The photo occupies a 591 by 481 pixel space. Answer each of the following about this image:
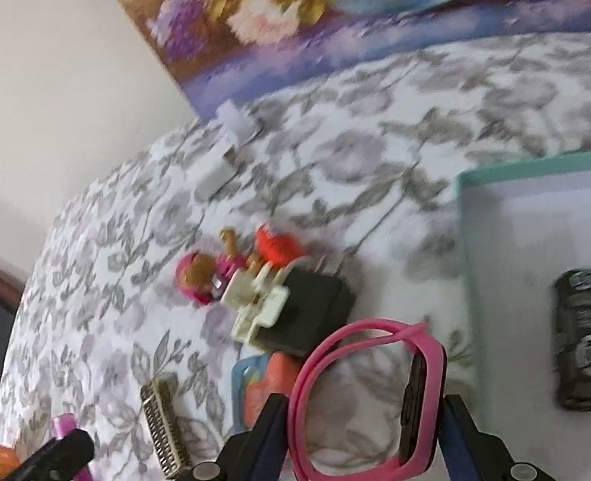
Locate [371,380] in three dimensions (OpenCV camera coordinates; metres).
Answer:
(0.042, 0.078, 0.189)

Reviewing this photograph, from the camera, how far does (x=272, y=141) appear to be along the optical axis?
0.369m

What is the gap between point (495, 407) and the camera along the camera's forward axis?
0.145 m

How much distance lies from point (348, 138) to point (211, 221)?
14.7 cm

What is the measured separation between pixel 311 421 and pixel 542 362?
0.439 feet

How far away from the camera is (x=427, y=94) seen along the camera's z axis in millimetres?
298

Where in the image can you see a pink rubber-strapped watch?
(371, 410)

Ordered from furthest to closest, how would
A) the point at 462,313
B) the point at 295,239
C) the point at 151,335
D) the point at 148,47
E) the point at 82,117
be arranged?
1. the point at 82,117
2. the point at 148,47
3. the point at 151,335
4. the point at 295,239
5. the point at 462,313

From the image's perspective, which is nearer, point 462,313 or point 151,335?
point 462,313

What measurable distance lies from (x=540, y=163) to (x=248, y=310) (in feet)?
0.631

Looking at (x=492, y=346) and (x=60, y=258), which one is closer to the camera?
(x=492, y=346)

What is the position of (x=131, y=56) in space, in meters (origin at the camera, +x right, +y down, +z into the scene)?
(-0.252, -0.280, 0.456)

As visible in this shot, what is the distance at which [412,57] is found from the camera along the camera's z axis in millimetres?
346

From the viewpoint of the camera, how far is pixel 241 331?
0.697 ft

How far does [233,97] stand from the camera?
45.2 centimetres

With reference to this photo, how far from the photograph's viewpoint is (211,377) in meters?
0.247

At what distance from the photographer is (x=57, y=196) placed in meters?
0.707

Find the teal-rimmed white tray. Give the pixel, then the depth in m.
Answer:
(473, 268), 0.189 m

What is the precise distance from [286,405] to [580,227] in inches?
7.54
